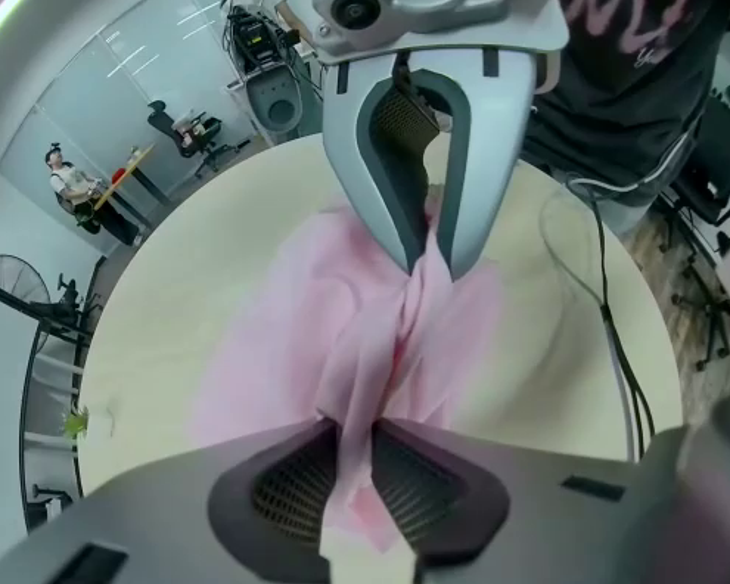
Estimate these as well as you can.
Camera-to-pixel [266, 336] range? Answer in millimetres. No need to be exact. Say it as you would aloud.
One hundred ninety millimetres.

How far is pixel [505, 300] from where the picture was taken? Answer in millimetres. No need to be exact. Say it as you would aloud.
One hundred seventy-two millimetres.

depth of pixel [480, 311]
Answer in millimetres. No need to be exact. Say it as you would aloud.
One hundred sixty-four millimetres.

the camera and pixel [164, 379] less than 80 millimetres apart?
No.

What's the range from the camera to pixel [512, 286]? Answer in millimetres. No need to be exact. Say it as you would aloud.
One hundred seventy-six millimetres.

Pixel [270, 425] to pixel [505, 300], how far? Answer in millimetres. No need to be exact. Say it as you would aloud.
Two hundred twenty-three millimetres.

